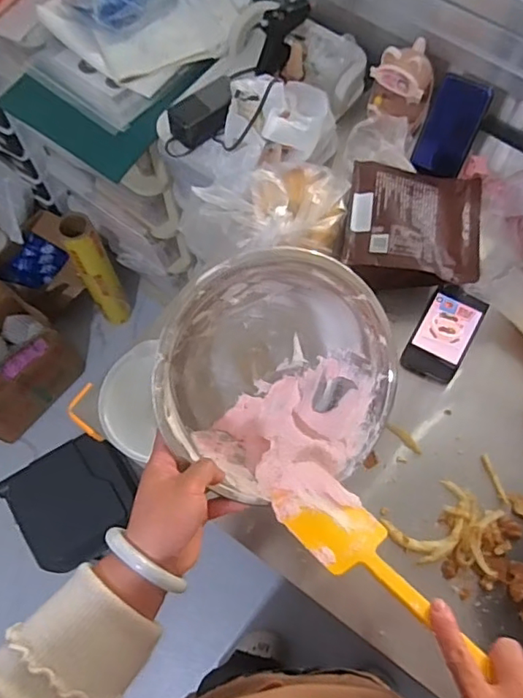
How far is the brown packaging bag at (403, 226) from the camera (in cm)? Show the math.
Opposite edges: (345, 226), (480, 226)
Physical span across the line of sight ≈ 20.1 cm
Apparent span = 480 − 345 = 135 px
Focal length ≈ 550 px
Distance from the camera = focal length × physical span ÷ apparent span = 550 × 20.1 ÷ 135 = 81.9 cm
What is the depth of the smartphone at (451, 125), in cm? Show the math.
Opposite edges: (471, 79), (432, 177)
Physical span across the line of sight ≈ 15.6 cm
Apparent span = √((471 − 432)² + (177 − 79)²) = 105 px
Distance from the camera = focal length × physical span ÷ apparent span = 550 × 15.6 ÷ 105 = 81.7 cm
